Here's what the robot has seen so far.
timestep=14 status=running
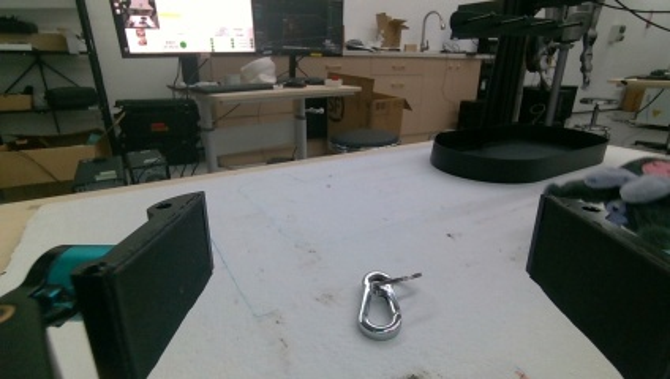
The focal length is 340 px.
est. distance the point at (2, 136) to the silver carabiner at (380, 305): 336.1 centimetres.
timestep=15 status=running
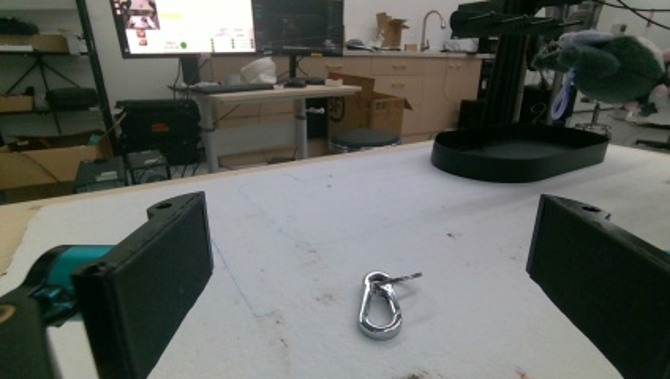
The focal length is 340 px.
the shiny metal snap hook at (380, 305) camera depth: 20.5 centimetres.
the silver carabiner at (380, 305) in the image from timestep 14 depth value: 20.5 centimetres.
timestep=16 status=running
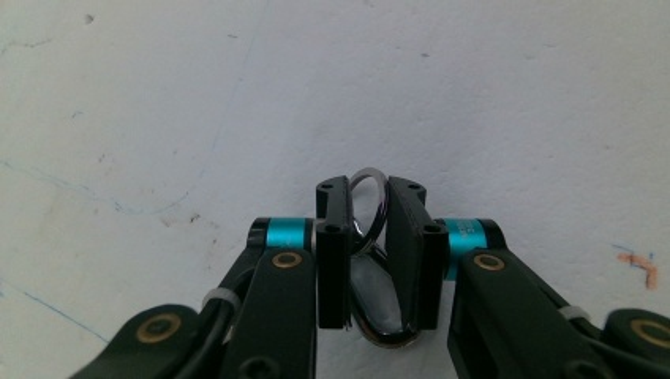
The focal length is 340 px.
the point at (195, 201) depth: 14.9 centimetres.
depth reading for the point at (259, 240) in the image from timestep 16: 8.0 centimetres.
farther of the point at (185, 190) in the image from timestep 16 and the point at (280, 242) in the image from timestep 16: The point at (185, 190) in the image from timestep 16.
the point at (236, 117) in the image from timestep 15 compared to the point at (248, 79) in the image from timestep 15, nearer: The point at (248, 79) in the image from timestep 15.
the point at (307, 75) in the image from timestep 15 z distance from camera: 234.5 centimetres.
